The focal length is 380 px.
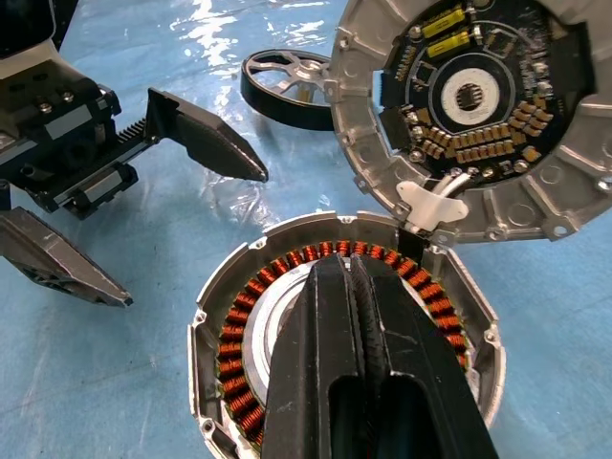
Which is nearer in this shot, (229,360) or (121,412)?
(229,360)

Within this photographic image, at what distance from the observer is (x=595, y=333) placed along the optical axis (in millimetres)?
146

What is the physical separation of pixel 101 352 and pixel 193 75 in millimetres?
251

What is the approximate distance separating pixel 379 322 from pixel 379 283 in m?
0.013

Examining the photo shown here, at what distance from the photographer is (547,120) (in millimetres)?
104

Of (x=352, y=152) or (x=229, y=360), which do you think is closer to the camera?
(x=229, y=360)

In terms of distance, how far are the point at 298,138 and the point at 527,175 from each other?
0.161 meters

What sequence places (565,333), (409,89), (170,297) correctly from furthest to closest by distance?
(170,297) > (565,333) > (409,89)

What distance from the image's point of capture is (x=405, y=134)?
5.13 inches

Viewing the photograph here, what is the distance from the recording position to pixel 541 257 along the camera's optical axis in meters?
0.168

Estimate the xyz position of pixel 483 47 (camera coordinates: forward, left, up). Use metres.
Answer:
(0.107, -0.053, 0.052)

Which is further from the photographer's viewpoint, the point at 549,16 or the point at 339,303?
the point at 549,16

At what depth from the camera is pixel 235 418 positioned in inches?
4.29

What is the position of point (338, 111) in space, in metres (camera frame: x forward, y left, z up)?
(0.135, -0.014, 0.042)

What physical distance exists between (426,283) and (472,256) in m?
0.058

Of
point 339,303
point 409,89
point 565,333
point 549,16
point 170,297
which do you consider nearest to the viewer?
point 339,303

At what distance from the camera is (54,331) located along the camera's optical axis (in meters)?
0.170

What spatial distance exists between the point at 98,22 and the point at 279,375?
1.733ft

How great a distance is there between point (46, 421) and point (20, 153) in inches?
4.06

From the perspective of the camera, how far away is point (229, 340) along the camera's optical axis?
0.389ft

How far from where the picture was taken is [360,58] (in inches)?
4.87

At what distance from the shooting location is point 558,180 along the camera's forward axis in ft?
0.342

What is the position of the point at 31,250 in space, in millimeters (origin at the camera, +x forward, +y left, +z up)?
(128, 91, -7)
